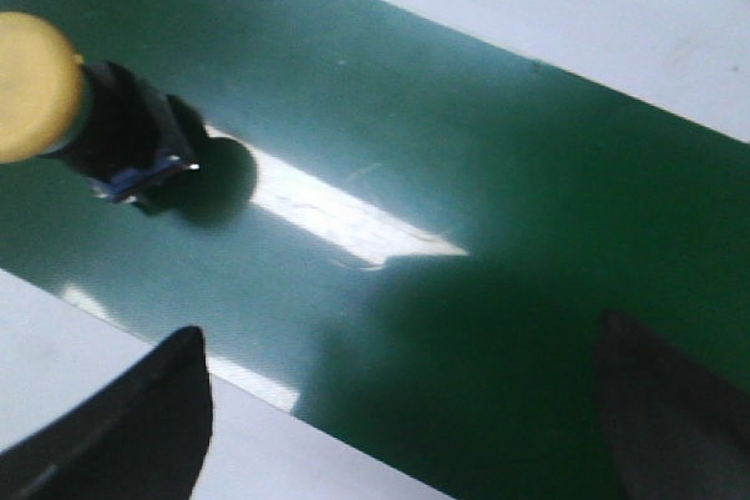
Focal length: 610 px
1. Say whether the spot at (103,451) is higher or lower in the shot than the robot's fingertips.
Lower.
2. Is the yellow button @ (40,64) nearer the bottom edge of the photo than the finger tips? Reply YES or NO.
NO.
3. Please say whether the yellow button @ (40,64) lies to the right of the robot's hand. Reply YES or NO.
NO.
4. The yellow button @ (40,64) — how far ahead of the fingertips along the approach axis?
2.0 centimeters.
